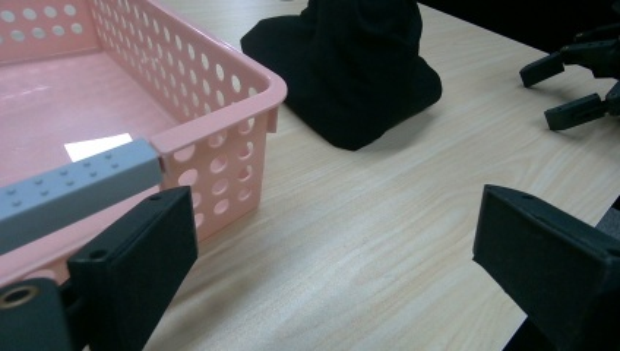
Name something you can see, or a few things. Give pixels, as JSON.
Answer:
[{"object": "white label", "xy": [95, 146]}]

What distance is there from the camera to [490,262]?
3.45 inches

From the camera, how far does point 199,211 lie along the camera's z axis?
0.503 feet

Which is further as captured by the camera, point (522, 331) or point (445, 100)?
point (445, 100)

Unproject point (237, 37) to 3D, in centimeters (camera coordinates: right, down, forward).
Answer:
(-8.8, -16.8, 38.5)

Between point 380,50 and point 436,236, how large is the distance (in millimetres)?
126

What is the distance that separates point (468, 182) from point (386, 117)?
7.8cm

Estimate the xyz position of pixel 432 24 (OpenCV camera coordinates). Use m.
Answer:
(0.201, -0.250, 0.520)

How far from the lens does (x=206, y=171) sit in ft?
0.458

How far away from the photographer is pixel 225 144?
0.137 metres

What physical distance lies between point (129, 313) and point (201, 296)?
0.315 feet

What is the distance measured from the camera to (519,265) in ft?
0.250

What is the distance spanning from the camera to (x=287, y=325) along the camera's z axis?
148 mm

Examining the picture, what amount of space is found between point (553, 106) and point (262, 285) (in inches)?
14.76

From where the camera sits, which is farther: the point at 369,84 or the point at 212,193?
the point at 369,84

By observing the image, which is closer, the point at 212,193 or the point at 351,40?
the point at 212,193

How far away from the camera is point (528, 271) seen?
74 mm

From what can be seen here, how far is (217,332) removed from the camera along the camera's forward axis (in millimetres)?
142
